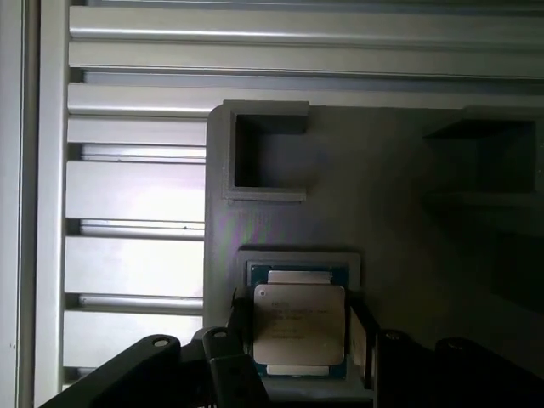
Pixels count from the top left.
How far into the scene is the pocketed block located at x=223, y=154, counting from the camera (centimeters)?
13.1 centimeters
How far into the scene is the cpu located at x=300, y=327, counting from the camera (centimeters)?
15.4 centimeters
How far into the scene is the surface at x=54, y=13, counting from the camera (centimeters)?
17.2 centimeters
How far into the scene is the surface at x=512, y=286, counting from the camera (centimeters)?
15.8 centimeters
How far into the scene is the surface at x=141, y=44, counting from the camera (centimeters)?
17.2 centimeters
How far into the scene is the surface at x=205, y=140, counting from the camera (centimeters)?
17.3 centimeters
